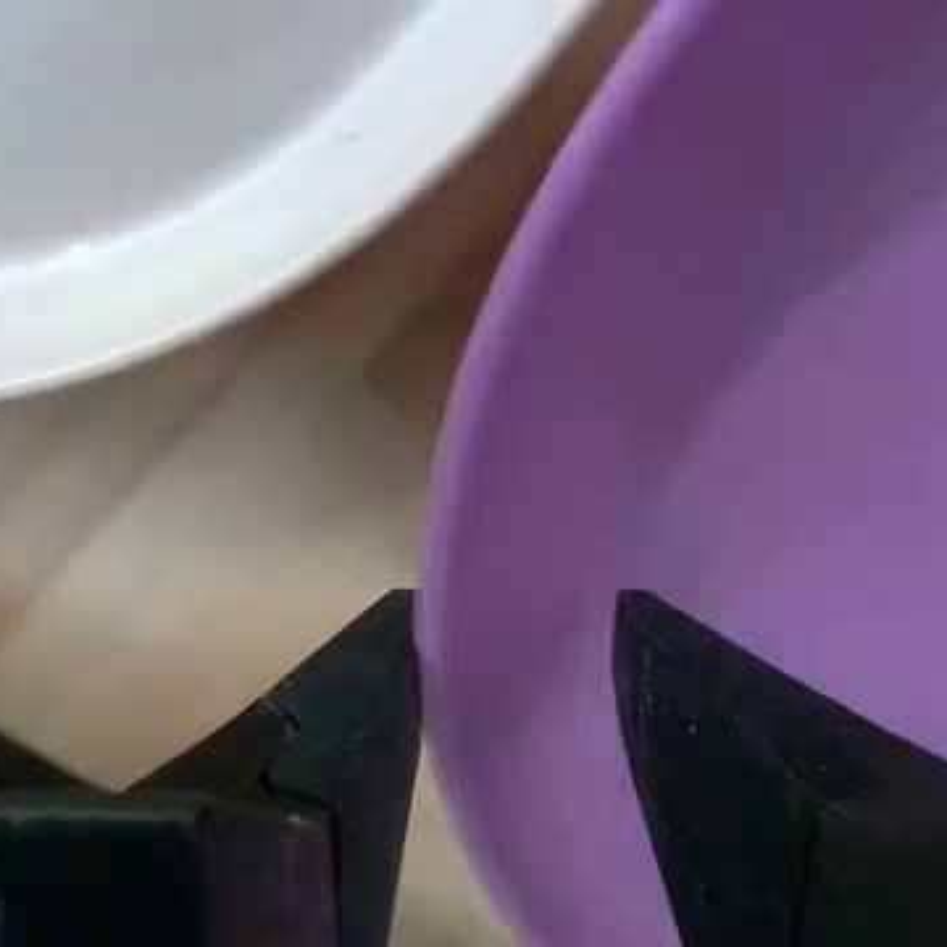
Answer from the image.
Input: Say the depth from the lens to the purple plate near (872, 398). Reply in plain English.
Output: Its depth is about 10.6cm.
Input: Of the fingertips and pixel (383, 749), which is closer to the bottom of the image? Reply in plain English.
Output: Pixel (383, 749) is closer to the bottom edge than the fingertips.
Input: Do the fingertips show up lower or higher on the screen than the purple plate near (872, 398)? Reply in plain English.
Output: The fingertips are lower in the picture.
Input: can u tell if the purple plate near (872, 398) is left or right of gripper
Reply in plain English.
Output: Confirmed: right.
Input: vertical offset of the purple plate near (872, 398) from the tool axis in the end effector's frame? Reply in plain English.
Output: Just 2.9cm up.
